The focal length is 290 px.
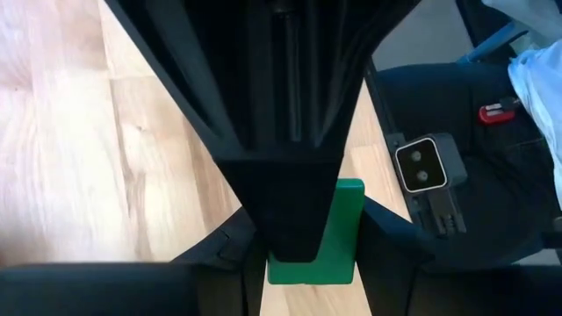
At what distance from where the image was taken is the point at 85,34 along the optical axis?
0.713 ft

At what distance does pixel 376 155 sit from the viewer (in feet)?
0.900

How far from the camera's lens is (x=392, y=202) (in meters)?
0.266

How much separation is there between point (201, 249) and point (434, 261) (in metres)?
0.050

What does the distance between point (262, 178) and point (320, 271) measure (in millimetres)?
49

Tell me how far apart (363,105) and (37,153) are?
0.269 metres

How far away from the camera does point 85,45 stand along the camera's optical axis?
215 millimetres

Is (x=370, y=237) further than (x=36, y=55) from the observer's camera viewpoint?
No

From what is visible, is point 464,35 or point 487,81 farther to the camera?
point 464,35

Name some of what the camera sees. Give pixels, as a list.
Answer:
- green block [329,232]

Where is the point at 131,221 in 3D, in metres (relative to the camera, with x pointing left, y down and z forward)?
(0.104, 0.042, 0.193)

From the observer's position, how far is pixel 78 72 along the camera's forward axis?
0.208 meters

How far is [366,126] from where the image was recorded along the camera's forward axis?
280mm

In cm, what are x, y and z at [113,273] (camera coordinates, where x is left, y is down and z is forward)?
(2.1, 1.4, 3.5)

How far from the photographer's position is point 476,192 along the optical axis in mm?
590

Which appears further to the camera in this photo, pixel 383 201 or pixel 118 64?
pixel 383 201

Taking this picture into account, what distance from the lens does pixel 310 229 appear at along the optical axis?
7.6cm

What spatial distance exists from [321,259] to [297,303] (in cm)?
14.1
